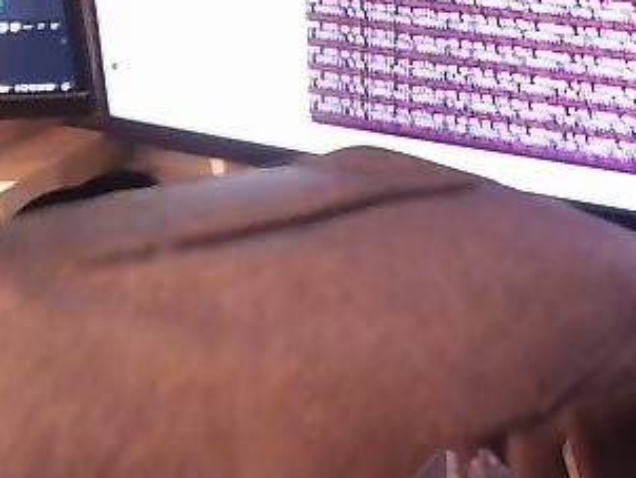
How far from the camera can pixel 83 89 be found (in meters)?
0.692

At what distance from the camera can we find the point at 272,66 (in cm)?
61.4

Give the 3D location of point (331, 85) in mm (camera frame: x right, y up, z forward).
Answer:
(9, 95, 598)

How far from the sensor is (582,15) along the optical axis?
50.5 cm

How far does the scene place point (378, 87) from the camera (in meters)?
0.583

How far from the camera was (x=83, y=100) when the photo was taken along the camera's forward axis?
0.696 meters

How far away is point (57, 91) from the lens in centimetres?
69.2

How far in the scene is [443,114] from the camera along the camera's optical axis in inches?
22.36

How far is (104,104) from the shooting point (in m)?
0.693

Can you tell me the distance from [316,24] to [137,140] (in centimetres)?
17.4

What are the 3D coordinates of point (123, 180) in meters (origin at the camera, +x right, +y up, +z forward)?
(-0.158, 0.048, 0.816)

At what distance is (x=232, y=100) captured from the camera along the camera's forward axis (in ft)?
2.096

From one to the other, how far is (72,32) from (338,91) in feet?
0.646

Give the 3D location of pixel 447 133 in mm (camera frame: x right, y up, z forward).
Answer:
(78, 64, 572)
